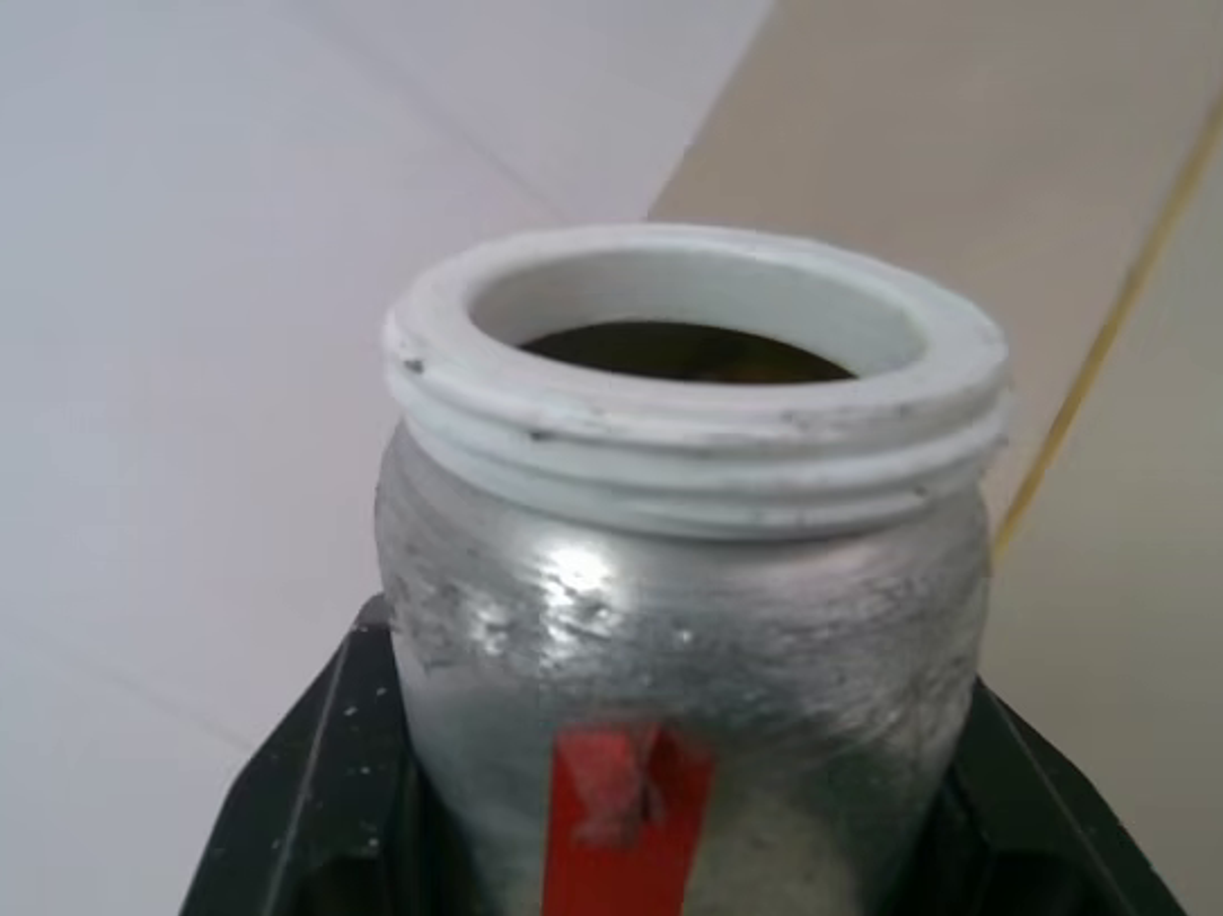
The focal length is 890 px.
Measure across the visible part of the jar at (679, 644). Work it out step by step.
True span: about 4.0 cm
Edge pixels: (392, 633), (976, 657)
Span in the image = sqrt((976 - 392)^2 + (657 - 633)^2) = 584 px
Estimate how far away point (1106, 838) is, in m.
0.061
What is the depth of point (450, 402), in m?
0.054
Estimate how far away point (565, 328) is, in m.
0.068
